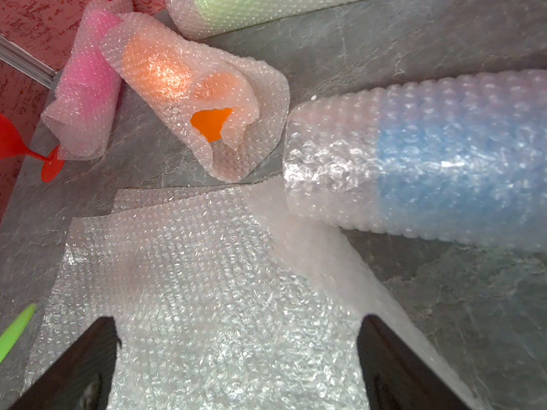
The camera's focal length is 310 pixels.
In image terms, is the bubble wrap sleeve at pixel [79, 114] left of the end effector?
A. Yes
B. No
A
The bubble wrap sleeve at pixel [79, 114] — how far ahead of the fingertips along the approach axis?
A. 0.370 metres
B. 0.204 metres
A
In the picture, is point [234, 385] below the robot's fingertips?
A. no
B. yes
B
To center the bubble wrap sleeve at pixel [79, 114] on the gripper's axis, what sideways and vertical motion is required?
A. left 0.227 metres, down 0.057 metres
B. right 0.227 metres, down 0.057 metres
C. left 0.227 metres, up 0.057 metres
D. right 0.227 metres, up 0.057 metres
A
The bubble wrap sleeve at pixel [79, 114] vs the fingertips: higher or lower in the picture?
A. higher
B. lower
A
